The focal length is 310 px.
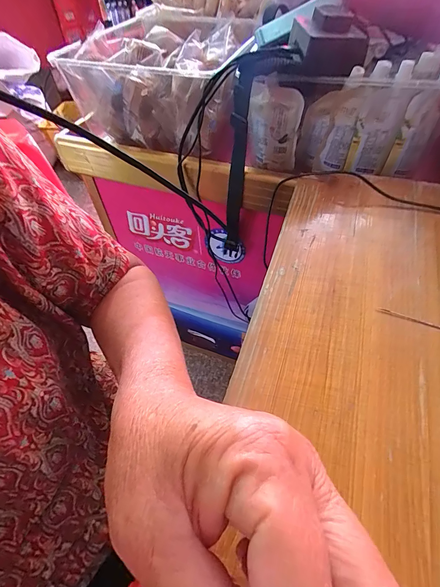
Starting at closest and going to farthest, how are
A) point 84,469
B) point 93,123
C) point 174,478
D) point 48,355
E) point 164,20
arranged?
point 174,478
point 48,355
point 84,469
point 93,123
point 164,20

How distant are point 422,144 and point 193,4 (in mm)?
568

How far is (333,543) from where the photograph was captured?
88mm

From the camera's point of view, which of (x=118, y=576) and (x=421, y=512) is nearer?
(x=421, y=512)

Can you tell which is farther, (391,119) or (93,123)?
(93,123)

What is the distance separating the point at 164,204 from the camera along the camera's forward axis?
0.63 metres

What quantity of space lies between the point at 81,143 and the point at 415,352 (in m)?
0.64

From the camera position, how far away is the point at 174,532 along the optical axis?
0.09 metres

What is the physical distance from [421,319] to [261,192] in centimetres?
31.4

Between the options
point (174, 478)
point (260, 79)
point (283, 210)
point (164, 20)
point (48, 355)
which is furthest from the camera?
point (164, 20)

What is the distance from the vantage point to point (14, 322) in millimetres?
207

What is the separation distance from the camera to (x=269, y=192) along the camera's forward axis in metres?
0.50

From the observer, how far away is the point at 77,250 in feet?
0.77

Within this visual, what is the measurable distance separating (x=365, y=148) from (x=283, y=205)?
0.459ft

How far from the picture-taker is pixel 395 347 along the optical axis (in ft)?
0.86

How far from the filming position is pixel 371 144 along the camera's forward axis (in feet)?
1.50

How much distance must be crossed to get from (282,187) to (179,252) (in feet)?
1.04

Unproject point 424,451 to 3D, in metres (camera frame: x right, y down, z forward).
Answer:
(0.138, 0.106, 0.211)

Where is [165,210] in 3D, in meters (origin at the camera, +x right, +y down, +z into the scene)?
(-0.112, -0.169, 0.641)

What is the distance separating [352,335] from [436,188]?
0.27 m

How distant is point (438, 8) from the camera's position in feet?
1.30

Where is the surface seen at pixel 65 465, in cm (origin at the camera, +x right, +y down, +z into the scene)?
(-13.4, 14.9, 27.1)
